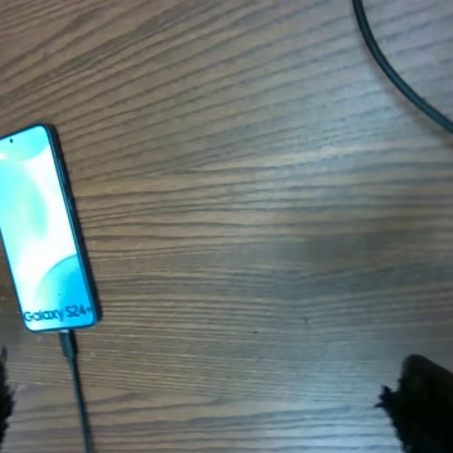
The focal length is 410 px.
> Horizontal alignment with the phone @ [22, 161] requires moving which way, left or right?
Left
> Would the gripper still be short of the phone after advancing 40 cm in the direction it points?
No
